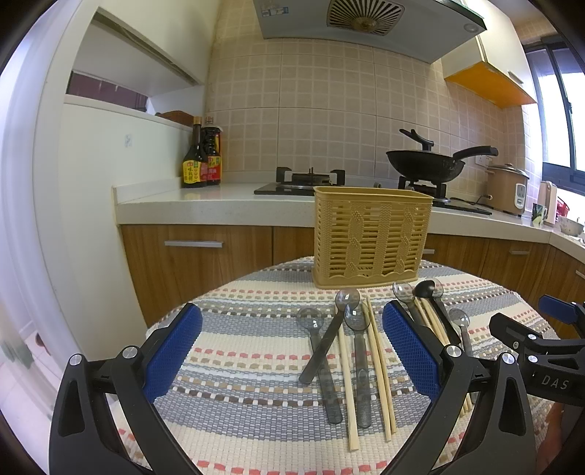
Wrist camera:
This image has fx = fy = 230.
1. does the black wok @ 428,164 exceed 110 cm in distance from the camera
Format: JSON
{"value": false}
2. Find the depth of the kitchen counter @ 205,205. Answer in cm. Roughly is fine. Format: JSON
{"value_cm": 42}
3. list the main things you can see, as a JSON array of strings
["tan slotted basket", "spoon-like utensils", "striped woven cloth", "black wok", "gas burners", "dark bottles", "range hood", "kitchen counter", "cabinets", "blue and black gripper fingers"]
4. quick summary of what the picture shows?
A robot gripper's blue and black fingers reach into a kitchen scene where a tan basket and a bunch of long-handled utensils sit on a striped woven cloth, with a wok on the stove behind.
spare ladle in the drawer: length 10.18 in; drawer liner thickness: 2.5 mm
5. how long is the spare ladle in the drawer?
The spare ladle is 10.18 in long.
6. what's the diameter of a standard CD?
A standard CD is 120 mm in diameter.
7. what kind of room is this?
It's a kitchen with a tiled wall, pale countertops and wood-fronted cabinets.
